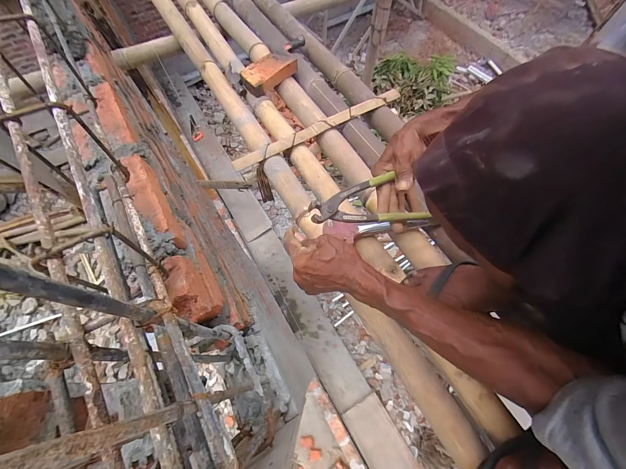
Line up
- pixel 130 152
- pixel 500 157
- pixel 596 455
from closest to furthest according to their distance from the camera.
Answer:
pixel 500 157, pixel 596 455, pixel 130 152

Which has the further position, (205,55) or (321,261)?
(205,55)

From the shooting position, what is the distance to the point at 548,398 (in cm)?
25.8

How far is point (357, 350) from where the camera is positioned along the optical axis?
2618mm

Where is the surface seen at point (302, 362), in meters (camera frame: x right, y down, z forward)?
(-0.092, 1.124, 2.374)

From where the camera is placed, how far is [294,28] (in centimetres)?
97.6

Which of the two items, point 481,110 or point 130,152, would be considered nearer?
point 481,110

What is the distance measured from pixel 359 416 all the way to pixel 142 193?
2.529 m

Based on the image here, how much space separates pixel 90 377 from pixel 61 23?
0.615m

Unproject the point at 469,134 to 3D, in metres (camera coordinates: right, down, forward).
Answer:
(0.091, -0.058, 0.158)

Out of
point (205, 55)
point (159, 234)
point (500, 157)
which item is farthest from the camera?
point (205, 55)

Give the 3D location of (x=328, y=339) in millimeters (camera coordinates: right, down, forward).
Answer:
(149, 1011, 2597)

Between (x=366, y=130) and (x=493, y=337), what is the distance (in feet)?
1.949

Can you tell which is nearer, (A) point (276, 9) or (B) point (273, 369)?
(B) point (273, 369)

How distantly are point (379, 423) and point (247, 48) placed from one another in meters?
2.727

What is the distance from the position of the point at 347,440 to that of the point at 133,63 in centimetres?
260.4

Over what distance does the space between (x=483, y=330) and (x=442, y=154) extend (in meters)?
0.229

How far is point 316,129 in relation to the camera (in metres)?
0.703

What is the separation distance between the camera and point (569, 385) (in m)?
0.253

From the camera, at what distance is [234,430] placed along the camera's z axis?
421 mm

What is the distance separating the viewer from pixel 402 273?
1.811 feet

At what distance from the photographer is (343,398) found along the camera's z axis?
2.302 metres

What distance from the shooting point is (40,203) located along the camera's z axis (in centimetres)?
21.4
